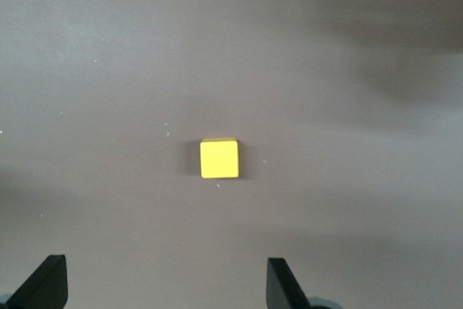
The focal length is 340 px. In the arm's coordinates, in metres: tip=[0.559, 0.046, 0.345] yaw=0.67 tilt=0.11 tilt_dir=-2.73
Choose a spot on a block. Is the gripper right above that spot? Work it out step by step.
Block: pixel (220, 160)
Spot straight below the gripper: (205, 166)
Gap right in the image ≈ 0.019 m
Gap up in the image ≈ 0.008 m
Image right, in the arm's axes = (cos(yaw), sin(yaw)) = (cos(0.67), sin(0.67)) = (0.784, 0.621)
Image up, in the arm's axes = (-sin(yaw), cos(yaw)) = (-0.621, 0.784)
Move = gap right × image right + gap up × image up = 0.019 × (0.784, 0.621) + 0.008 × (-0.621, 0.784) = (0.010, 0.018) m
Goal = tip + move = (0.559, 0.046) + (0.010, 0.018) = (0.569, 0.064) m
Distance to move = √(0.010² + 0.018²) = 0.021 m
Lined up (within 0.02 m)? 0.021 ≥ 0.02, so no
